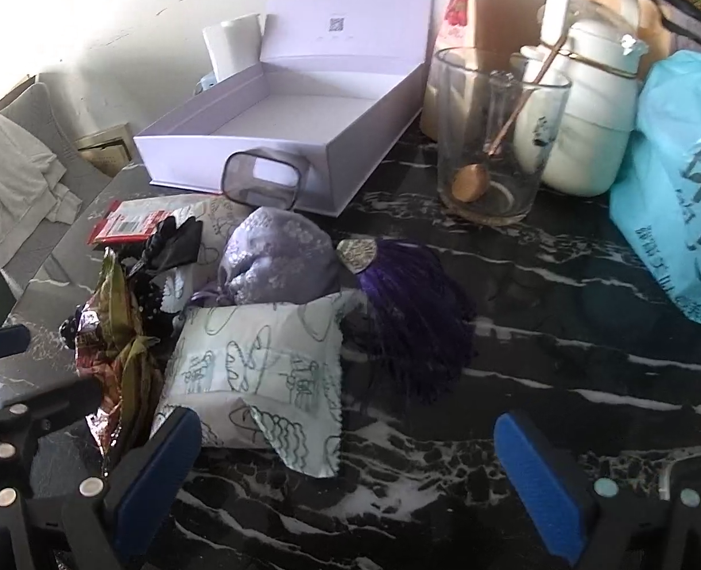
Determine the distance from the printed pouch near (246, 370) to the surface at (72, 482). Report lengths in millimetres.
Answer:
The distance is about 154 mm.
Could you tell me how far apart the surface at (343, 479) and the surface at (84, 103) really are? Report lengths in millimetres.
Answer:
It comes to 1199 mm.
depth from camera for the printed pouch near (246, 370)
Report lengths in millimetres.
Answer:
The printed pouch near (246, 370) sits about 128 mm away.
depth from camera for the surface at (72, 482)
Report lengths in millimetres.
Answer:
The surface at (72, 482) sits about 137 mm away.
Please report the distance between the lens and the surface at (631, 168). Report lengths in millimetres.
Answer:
The camera is 209 mm from the surface at (631, 168).
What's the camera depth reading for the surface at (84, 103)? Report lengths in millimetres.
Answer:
Looks like 742 mm.
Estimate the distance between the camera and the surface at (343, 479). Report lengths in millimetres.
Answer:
It's 142 mm away.
